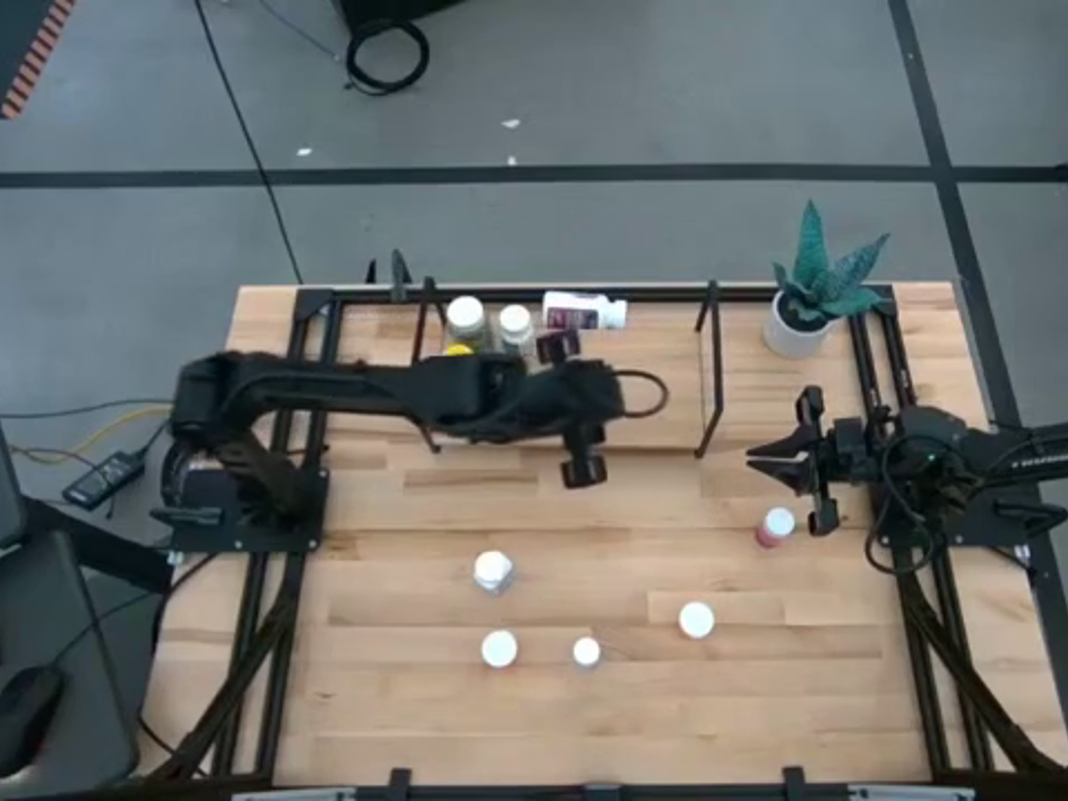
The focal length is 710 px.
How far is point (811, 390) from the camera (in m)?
0.879
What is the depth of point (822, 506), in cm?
81.7
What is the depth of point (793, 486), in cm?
88.1
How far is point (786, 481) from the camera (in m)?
0.877
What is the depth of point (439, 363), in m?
0.683
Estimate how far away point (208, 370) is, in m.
0.687
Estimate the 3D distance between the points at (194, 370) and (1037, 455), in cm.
92.2
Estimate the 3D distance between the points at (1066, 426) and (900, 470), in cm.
19.4
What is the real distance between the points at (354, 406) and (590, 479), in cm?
26.9
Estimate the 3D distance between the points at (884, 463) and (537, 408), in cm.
43.8
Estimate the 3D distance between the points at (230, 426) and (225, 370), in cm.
6.6
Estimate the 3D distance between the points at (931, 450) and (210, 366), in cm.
75.3
